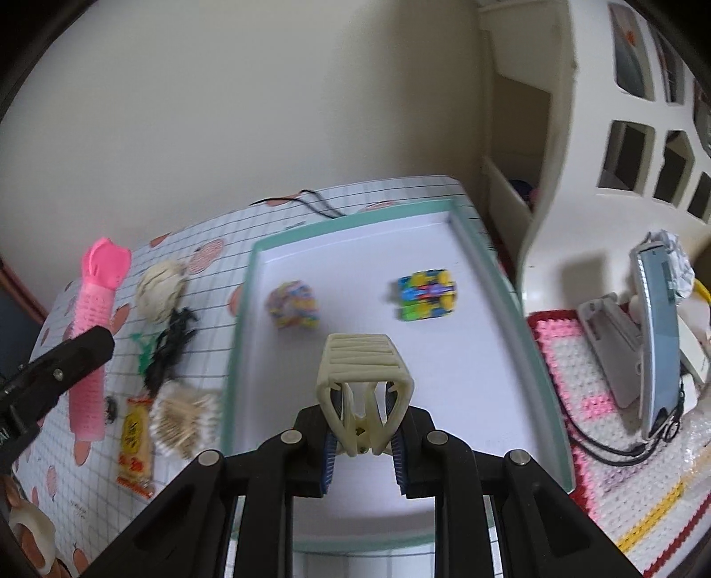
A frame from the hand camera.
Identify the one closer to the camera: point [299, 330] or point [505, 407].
point [505, 407]
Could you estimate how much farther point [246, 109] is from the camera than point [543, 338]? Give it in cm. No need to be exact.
12
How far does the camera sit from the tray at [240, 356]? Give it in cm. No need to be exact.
22
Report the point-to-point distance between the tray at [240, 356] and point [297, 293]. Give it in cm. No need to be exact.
7
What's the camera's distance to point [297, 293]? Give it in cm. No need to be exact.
23
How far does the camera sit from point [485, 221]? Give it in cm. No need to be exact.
47
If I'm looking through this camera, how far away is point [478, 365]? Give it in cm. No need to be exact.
19
